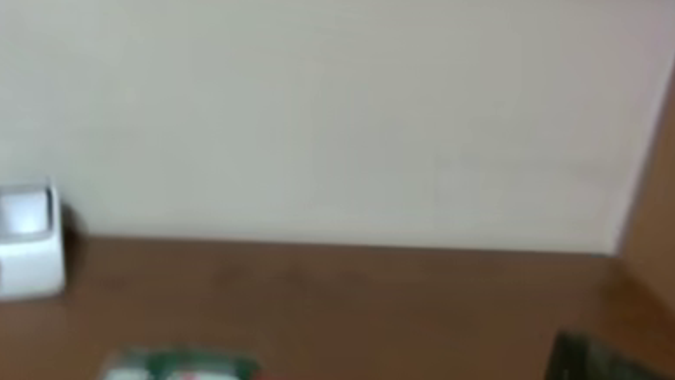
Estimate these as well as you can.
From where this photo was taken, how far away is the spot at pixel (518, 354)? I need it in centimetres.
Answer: about 62.9 cm
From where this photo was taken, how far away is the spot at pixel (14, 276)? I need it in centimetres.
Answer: about 56.8 cm
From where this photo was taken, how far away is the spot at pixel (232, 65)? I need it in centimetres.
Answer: about 65.2 cm
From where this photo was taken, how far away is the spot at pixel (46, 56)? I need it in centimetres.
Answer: about 61.0 cm
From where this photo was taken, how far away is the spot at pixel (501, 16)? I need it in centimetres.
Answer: about 67.9 cm
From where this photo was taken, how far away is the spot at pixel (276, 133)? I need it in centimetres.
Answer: about 69.7 cm
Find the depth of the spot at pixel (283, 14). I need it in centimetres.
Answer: about 63.5 cm
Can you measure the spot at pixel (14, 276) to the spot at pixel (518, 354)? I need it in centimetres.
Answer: about 54.3 cm
